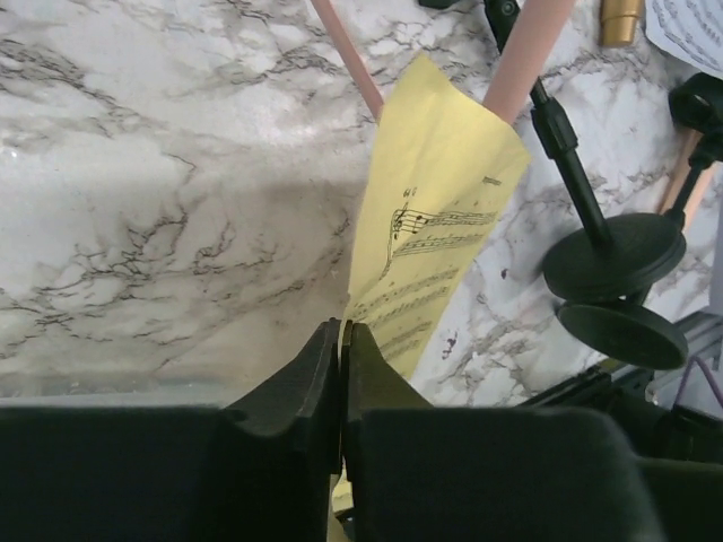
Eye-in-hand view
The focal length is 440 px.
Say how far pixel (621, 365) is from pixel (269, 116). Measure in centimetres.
50.7
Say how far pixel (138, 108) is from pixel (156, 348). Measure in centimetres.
12.7
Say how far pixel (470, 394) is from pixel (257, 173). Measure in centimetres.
26.8
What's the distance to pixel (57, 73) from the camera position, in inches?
7.9
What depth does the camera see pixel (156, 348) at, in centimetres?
24.5
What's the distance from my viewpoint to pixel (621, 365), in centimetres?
53.8
